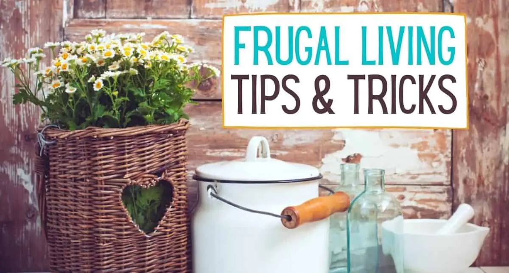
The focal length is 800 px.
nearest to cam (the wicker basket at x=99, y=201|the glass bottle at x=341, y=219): wicker basket
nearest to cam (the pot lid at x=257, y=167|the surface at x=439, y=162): pot lid at x=257, y=167
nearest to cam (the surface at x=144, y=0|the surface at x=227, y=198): surface at x=227, y=198
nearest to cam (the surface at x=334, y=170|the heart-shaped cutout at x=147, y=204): heart-shaped cutout at x=147, y=204
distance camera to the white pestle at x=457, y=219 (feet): 4
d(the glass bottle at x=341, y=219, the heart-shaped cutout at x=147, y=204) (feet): 1
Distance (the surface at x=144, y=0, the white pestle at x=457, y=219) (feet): 2
